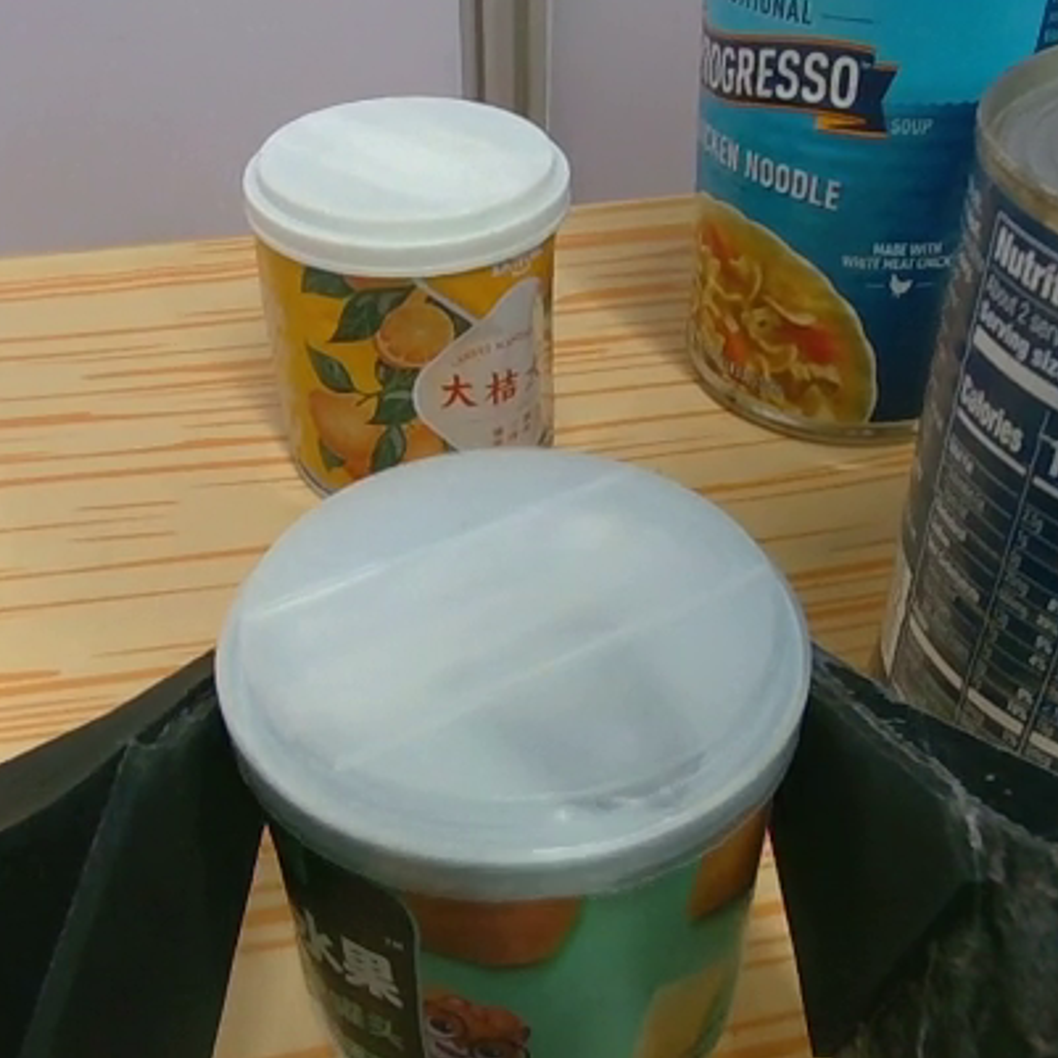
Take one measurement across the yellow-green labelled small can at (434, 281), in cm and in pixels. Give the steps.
Actual size ≈ 6.1 cm
Endpoints: (263, 310), (552, 262)
Apparent size = √((552 − 263)² + (310 − 262)²) = 293 px
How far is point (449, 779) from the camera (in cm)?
9.1
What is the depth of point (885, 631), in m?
0.18
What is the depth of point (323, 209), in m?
0.20
